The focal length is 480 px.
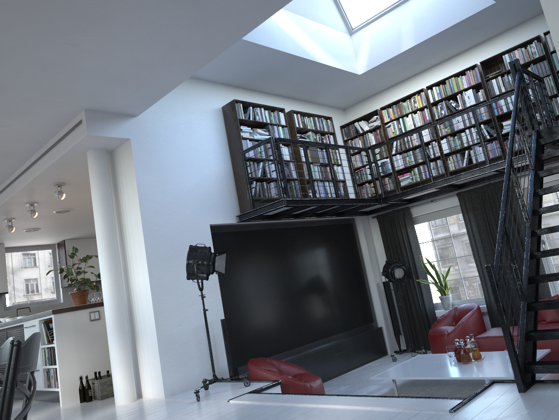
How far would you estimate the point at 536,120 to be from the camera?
16.5ft

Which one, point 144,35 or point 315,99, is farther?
point 315,99

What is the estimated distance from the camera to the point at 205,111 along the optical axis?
6811 mm

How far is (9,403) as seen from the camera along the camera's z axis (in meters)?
1.16

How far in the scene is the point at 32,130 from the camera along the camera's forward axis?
5.84 m

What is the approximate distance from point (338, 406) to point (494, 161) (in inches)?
200

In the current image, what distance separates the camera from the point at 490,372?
4.91 metres

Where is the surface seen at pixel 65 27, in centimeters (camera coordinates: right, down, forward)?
(-174, -133, 394)

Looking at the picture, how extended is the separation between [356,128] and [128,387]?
5699mm

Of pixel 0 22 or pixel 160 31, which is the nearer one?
pixel 0 22

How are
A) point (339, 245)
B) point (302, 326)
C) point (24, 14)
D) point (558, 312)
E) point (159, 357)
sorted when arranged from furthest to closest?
1. point (339, 245)
2. point (302, 326)
3. point (558, 312)
4. point (159, 357)
5. point (24, 14)

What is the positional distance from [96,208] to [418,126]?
201 inches

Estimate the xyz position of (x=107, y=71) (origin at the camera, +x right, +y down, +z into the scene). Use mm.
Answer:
(-1695, -1175, 4777)

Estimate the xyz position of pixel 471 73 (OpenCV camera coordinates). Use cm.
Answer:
(291, -177, 732)

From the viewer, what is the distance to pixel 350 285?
8203 millimetres

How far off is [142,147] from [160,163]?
29 centimetres

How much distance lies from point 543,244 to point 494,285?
4.33 metres

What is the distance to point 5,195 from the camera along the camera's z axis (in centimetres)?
750

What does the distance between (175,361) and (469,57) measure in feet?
20.3

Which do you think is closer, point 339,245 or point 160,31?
point 160,31

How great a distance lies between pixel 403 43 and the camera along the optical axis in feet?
23.8

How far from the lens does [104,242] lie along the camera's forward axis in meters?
5.73

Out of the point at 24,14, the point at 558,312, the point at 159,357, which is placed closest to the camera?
the point at 24,14
